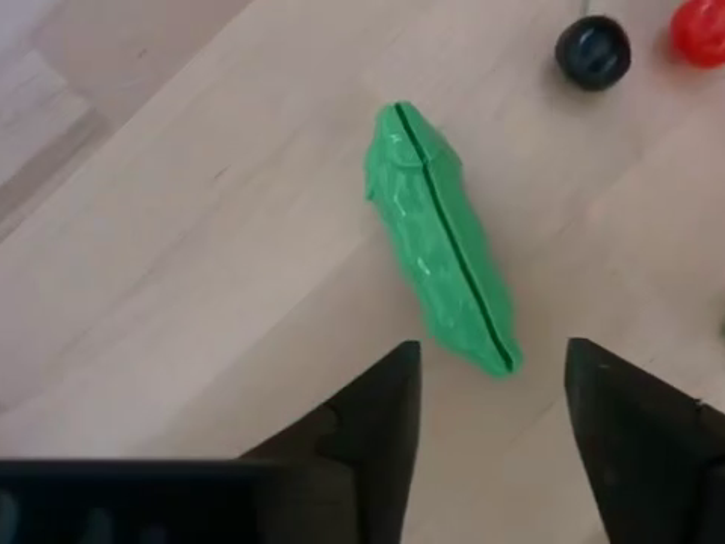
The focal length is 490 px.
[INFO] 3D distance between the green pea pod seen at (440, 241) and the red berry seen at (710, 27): 0.115 metres
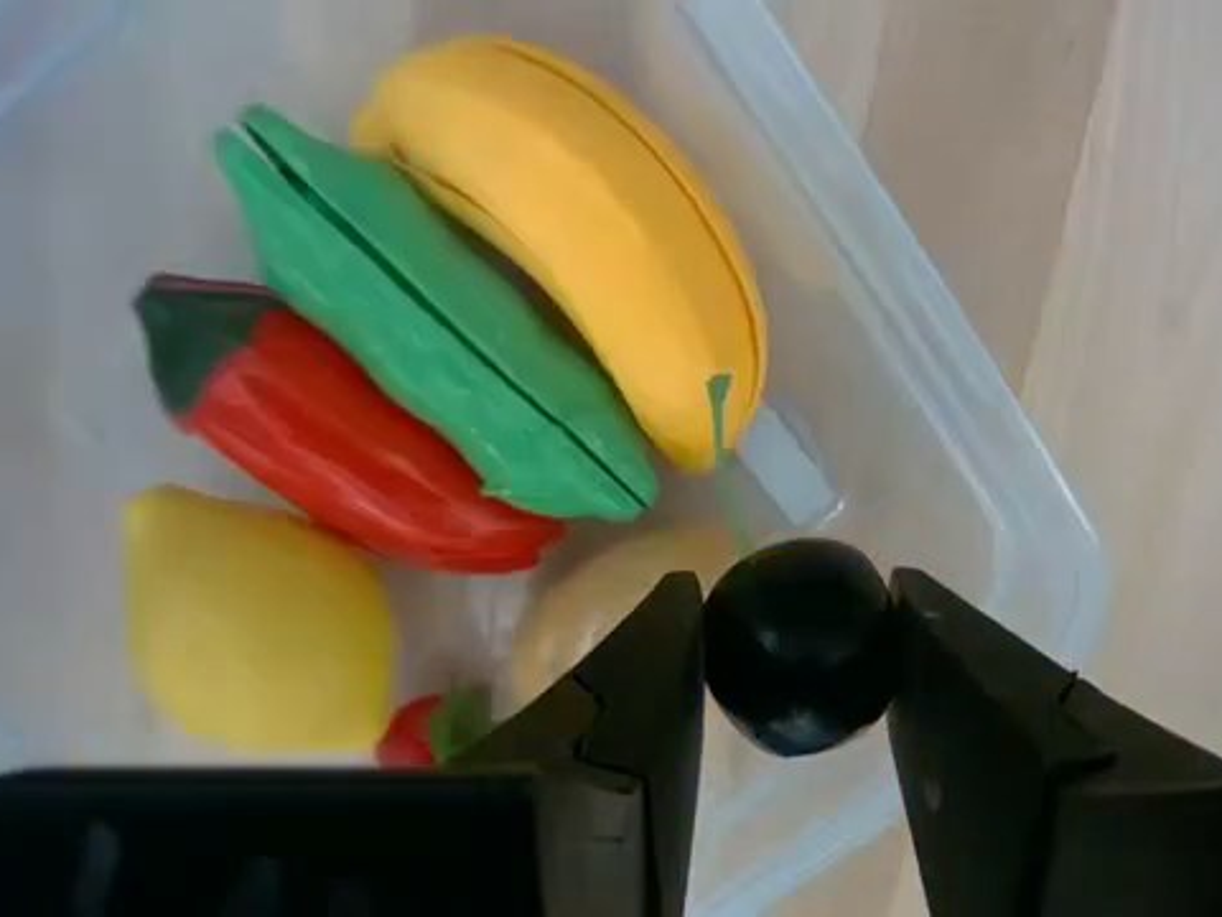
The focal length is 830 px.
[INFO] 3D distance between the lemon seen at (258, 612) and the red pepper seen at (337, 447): 0.032 metres
